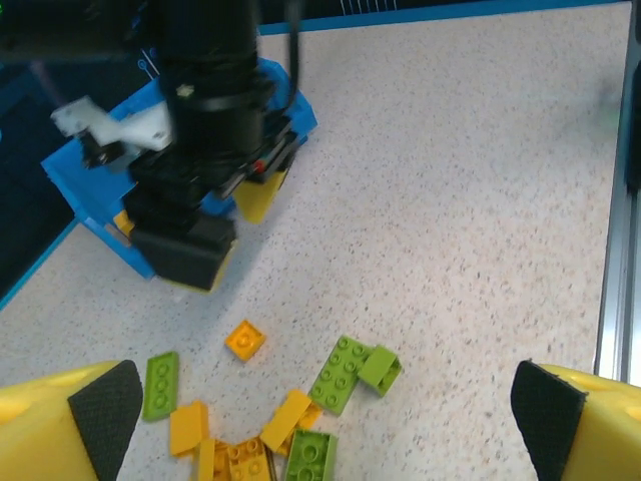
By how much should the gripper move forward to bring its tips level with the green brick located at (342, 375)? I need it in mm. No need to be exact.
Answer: ~182 mm
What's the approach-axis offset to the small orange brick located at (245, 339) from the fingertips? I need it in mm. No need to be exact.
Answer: ~237 mm
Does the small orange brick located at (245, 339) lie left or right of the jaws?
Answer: left
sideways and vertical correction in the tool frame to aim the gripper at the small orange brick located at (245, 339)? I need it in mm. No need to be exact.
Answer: left 81 mm, down 196 mm
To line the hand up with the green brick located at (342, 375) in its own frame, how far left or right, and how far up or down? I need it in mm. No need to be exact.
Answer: right 14 mm, down 187 mm
